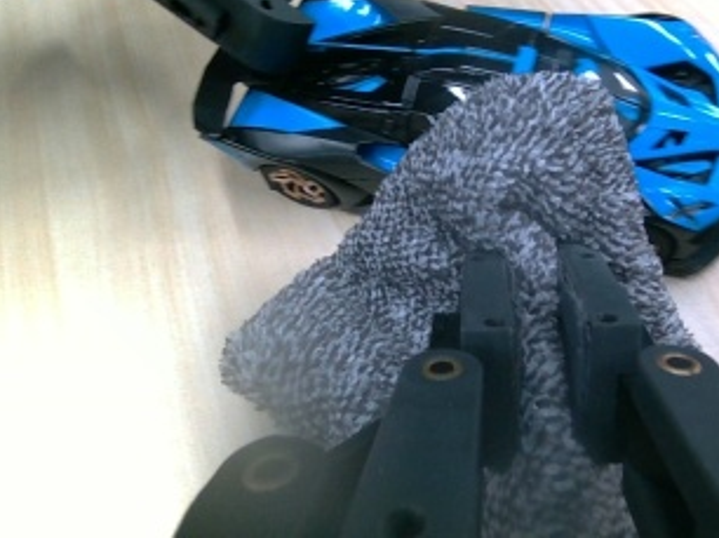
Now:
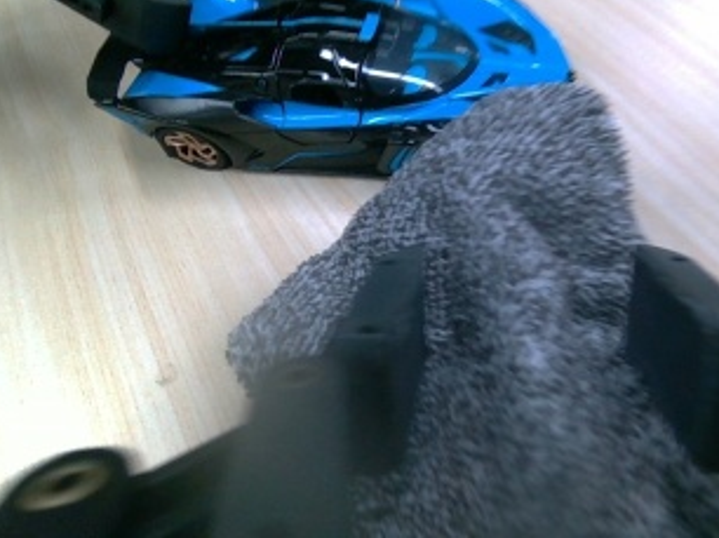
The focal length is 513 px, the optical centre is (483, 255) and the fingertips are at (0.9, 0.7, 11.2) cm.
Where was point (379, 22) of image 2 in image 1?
[535, 58]
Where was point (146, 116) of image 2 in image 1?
[253, 151]
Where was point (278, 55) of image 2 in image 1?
[411, 91]
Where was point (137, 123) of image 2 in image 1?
[242, 158]
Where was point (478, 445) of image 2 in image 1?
out of view
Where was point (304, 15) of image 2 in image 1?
[444, 42]
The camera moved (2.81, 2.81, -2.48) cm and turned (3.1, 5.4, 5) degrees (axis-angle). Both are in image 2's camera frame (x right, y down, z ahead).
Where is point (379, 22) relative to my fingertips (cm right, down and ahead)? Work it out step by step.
In image 1: (535, 58)
Lens distortion: small
Corrected for the turn = (535, 58) rotated by (-3.1, -5.4, -5) degrees = (470, 88)
Shift in x = 470 - 379 = 91 px
Pixels from centre = 470 - 483 = -13 px
Depth = (focal length * move right - pixels from centre * move ahead) / shift = (513 * 2.81 - (-13) * (-2.48)) / 91 = (1441.53 - 32.24) / 91 = 1409.29 / 91 = 15.5 cm
Right of the camera = (x - centre x) * depth / focal length = (379 - 483) * 15.5 / 513 = -3.1 cm
Down from the camera = (y - centre y) * depth / focal length = (22 - 255) * 15.5 / 513 = -7.0 cm
Offset = (right, down, depth) - fingertips = (-3.1, -7.0, 15.5) - (0.9, 0.7, 11.2) = (-4.0, -7.7, 4.3) cm
Would closing now pinch that exact spot? no
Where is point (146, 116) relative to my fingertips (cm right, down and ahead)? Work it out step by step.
In image 1: (253, 151)
Lens distortion: small
Corrected for the turn = (253, 151) rotated by (-3.1, -5.4, -5) degrees = (187, 199)
Shift in y = 199 - 116 = 83 px
Pixels from centre = 199 - 255 = -56 px
Depth = (focal length * move down - pixels from centre * move ahead) / shift = (513 * 2.81 - (-56) * (-2.48)) / 83 = (1441.53 - 138.88) / 83 = 1302.65 / 83 = 15.7 cm
Right of the camera = (x - centre x) * depth / focal length = (146 - 483) * 15.7 / 513 = -10.3 cm
Down from the camera = (y - centre y) * depth / focal length = (116 - 255) * 15.7 / 513 = -4.3 cm
Offset = (right, down, depth) - fingertips = (-10.3, -4.3, 15.7) - (0.9, 0.7, 11.2) = (-11.2, -5.0, 4.5) cm
Would closing now pinch that exact spot? no
